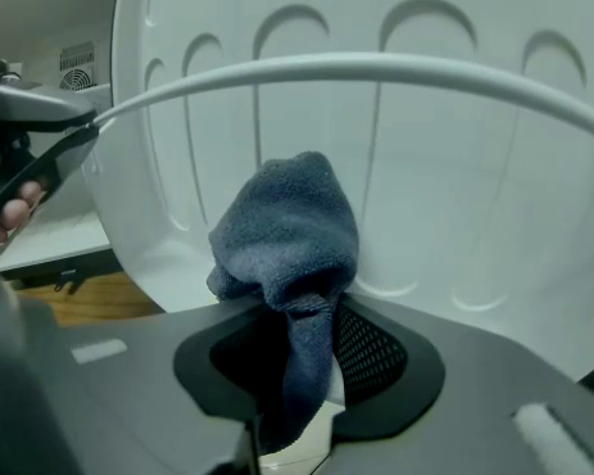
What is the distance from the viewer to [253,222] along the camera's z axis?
9.5cm

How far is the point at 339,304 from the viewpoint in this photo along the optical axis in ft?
0.324

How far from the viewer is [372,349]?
3.01 inches

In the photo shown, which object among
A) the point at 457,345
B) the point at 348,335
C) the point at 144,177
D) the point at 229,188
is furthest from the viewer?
the point at 144,177

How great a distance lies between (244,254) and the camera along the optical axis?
9.6cm

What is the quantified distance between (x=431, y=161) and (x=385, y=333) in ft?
0.238

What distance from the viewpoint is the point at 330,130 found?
0.254ft

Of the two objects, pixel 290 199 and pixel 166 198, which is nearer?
pixel 290 199

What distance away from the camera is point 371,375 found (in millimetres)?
77

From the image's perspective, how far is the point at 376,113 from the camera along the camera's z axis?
6.5cm

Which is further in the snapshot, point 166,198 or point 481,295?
point 166,198

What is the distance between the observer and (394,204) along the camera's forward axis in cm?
8.4

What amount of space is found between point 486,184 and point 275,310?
112 mm

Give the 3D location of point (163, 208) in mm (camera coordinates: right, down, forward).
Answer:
(-137, -24, 180)

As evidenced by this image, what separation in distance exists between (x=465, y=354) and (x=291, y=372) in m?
0.087

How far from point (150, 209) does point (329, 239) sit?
0.186 meters

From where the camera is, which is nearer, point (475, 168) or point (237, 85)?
point (475, 168)

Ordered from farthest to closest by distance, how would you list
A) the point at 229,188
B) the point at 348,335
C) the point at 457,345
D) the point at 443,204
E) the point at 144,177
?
the point at 144,177, the point at 229,188, the point at 348,335, the point at 443,204, the point at 457,345

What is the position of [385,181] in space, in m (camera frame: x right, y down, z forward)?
(0.040, -0.025, 0.080)

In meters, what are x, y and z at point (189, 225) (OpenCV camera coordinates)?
(-0.101, -0.008, 0.172)

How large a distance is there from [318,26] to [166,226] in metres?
0.217

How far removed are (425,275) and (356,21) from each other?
132mm

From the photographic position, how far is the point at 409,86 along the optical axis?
0.054 m
